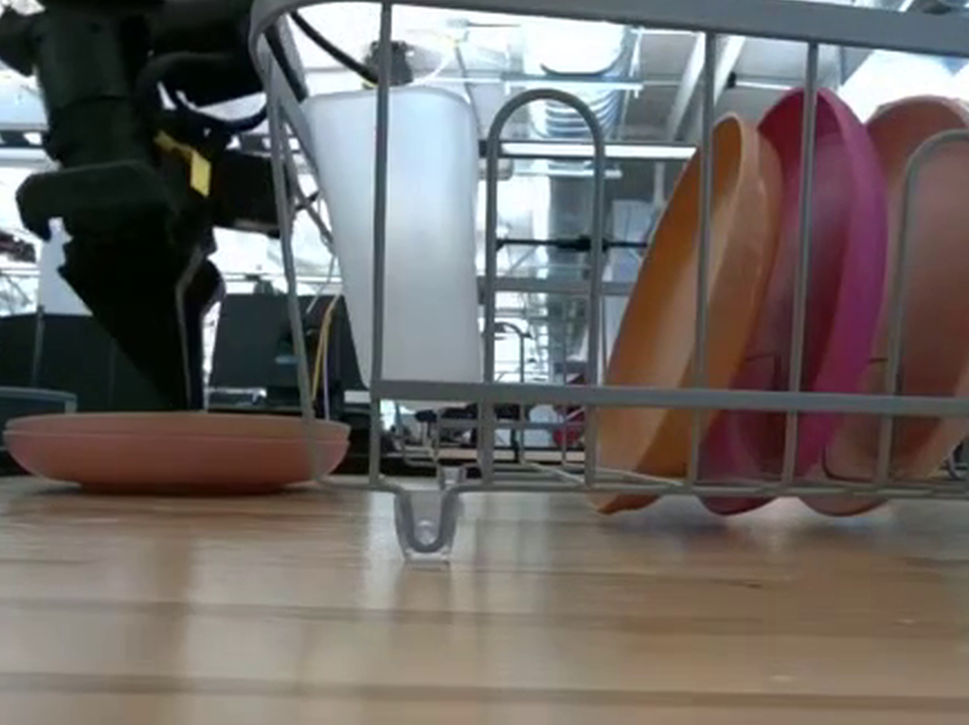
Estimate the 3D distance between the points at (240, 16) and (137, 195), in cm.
13.0
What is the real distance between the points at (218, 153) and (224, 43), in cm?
5.5
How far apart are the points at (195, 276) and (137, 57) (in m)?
0.135
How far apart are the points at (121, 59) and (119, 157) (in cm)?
10.9
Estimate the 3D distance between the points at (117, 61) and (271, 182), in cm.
9.4
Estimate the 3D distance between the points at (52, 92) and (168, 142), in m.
0.059
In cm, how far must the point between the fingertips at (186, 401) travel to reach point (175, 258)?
7.8
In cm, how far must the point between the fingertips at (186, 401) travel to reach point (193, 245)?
8.6
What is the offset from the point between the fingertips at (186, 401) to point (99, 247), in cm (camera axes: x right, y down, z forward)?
-1.5, -7.2, -5.1
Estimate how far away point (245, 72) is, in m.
0.386
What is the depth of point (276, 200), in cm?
38.7
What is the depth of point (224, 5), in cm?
37.2
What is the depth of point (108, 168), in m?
0.301
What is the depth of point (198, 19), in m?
0.370
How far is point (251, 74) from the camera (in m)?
0.388
